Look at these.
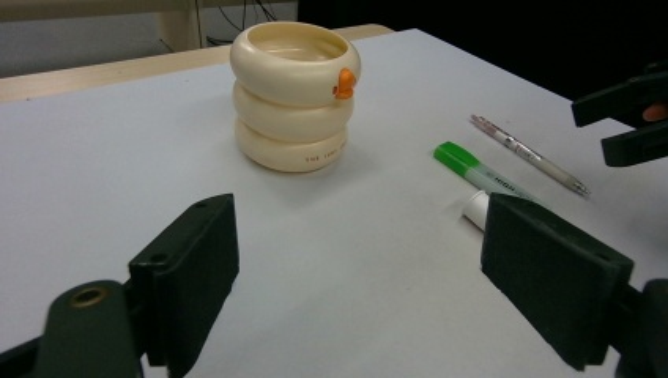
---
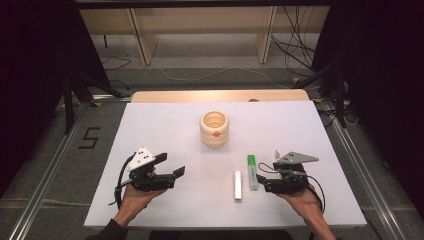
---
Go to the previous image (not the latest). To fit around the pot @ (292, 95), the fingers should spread 9 centimetres.
